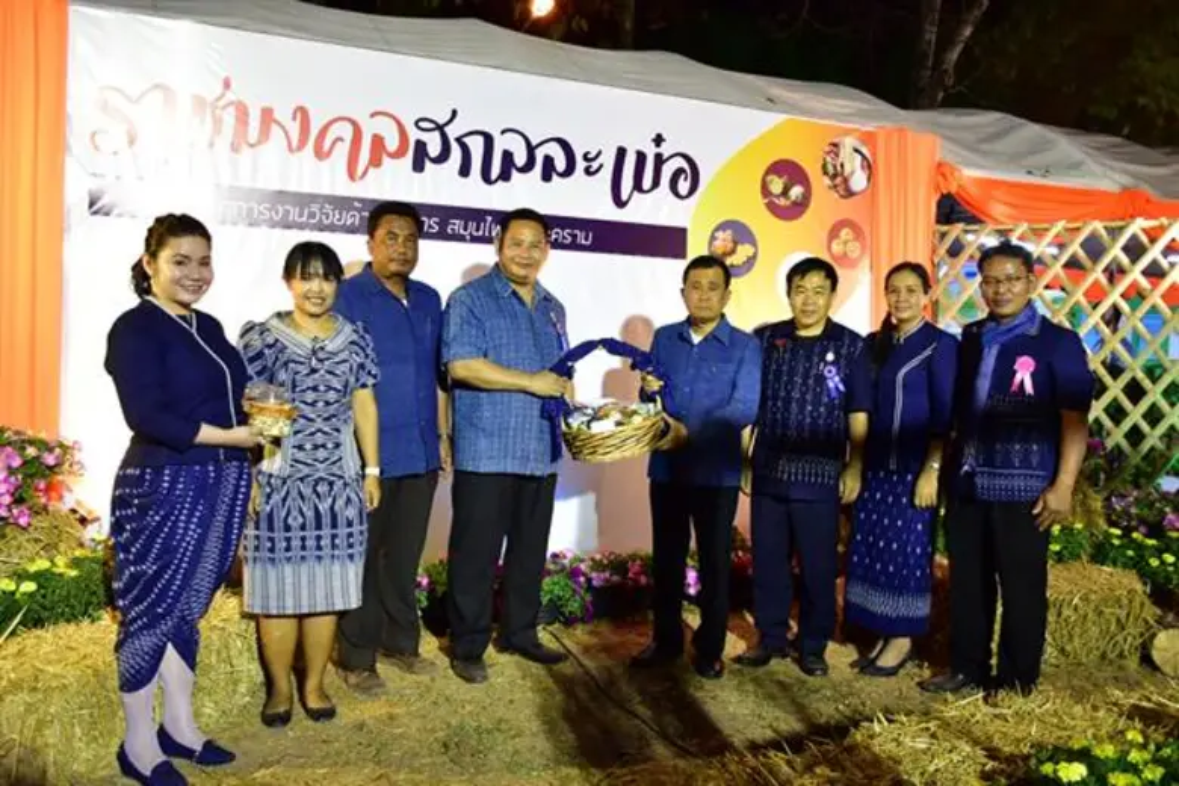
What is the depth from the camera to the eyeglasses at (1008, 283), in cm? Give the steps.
Edges: (980, 284), (1029, 284)
True size across the line of sight ≈ 17.6 cm
Size in pixels = 1029 - 980 = 49 px
Focal length ≈ 980 px
Depth = focal length × true size / size in pixels = 980 × 17.6 / 49 = 352.0 cm
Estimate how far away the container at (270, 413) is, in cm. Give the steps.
Edges: (269, 383), (269, 438)
True size across the line of sight ≈ 15.0 cm
Size in pixels = 438 - 383 = 55 px
Depth = focal length × true size / size in pixels = 980 × 15.0 / 55 = 267.3 cm
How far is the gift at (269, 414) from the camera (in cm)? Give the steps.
Edges: (269, 383), (269, 439)
True size across the line of sight ≈ 15.3 cm
Size in pixels = 439 - 383 = 56 px
Depth = focal length × true size / size in pixels = 980 × 15.3 / 56 = 267.8 cm
